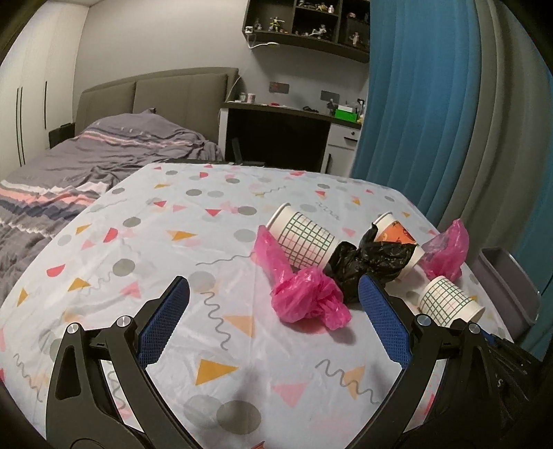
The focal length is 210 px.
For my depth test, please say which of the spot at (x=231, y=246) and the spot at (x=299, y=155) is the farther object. the spot at (x=299, y=155)
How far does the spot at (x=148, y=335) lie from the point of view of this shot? 2.4 inches
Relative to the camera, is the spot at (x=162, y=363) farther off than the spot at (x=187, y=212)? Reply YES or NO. NO
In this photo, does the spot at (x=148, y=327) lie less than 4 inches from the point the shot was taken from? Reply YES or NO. YES
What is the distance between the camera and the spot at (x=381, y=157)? 37.6 inches
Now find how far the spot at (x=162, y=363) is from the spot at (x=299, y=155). 59.1 inches
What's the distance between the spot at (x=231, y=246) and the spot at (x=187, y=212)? 4.4 inches
